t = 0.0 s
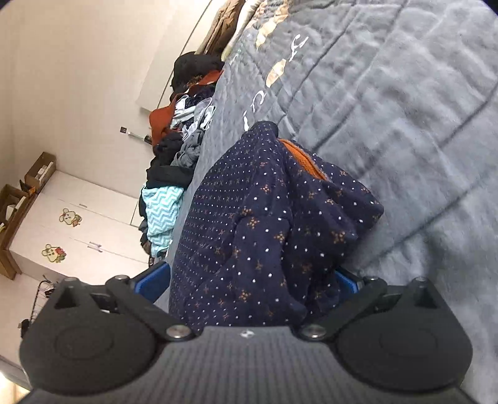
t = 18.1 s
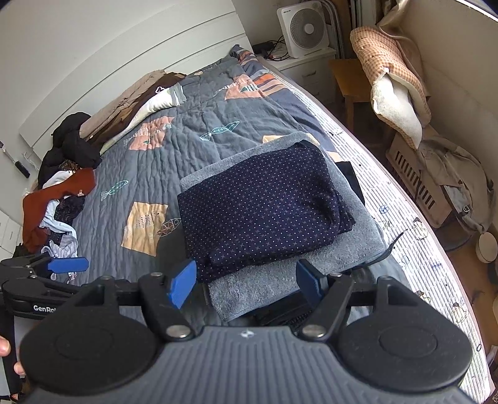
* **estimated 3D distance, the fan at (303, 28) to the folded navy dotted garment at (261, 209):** 49.1 inches
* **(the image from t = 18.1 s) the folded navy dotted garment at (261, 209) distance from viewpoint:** 15.6 inches
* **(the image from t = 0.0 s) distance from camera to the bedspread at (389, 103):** 4.6 inches
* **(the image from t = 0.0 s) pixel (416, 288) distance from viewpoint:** 2.7 inches
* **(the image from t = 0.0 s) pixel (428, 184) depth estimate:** 3.3 inches
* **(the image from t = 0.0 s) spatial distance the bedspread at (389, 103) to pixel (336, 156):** 2.2 inches
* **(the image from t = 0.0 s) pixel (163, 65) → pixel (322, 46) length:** 61.6 inches
